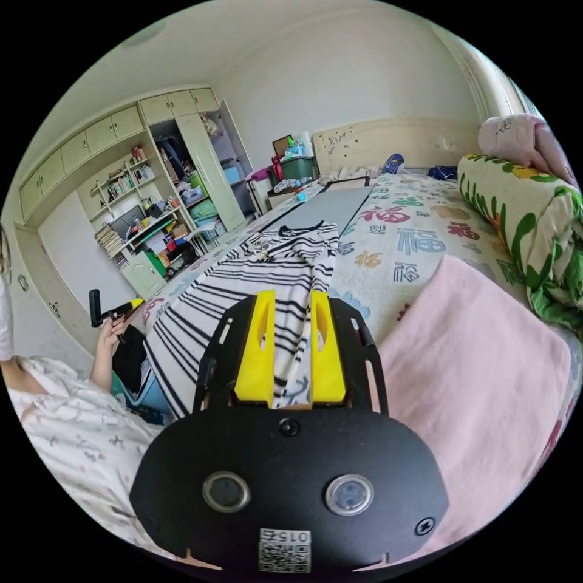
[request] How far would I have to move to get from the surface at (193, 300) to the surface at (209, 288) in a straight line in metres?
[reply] 0.07 metres.
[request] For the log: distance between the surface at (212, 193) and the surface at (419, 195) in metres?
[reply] 2.64 metres.
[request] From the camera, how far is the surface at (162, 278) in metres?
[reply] 2.02 metres.
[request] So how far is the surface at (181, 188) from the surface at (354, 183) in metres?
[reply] 2.31 metres.
